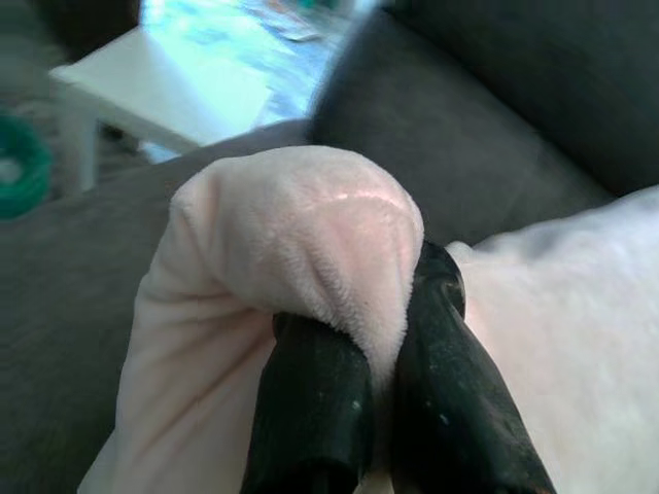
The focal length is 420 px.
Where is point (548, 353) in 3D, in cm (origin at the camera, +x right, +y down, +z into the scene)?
(5.9, 3.1, 11.3)

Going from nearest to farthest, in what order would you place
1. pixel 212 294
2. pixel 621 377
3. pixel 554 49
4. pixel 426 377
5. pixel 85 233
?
pixel 426 377 < pixel 212 294 < pixel 621 377 < pixel 85 233 < pixel 554 49

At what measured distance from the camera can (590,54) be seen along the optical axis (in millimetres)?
414

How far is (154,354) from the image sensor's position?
114 mm

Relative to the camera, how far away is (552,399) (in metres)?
0.104

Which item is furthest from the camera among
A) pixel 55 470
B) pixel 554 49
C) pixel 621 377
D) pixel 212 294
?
pixel 554 49

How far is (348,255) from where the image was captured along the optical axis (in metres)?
0.060

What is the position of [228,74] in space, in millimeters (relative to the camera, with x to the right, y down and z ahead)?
(-251, -397, 989)

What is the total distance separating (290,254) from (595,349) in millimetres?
107

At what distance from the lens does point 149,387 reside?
4.46 inches

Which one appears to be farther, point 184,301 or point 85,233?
point 85,233

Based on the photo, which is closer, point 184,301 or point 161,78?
point 184,301

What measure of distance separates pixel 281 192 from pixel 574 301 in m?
0.111

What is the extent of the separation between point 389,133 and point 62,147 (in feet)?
2.433

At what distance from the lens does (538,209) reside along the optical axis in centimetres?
47.9

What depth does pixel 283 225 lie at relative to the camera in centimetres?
6.1

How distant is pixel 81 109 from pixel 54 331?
72.6 cm

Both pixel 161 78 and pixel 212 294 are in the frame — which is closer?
pixel 212 294

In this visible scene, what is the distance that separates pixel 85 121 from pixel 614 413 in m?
0.973

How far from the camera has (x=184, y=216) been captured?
0.275ft

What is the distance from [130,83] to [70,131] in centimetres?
16.1

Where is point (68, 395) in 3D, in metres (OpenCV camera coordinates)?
(-0.155, 0.091, 0.241)

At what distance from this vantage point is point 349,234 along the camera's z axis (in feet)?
0.202
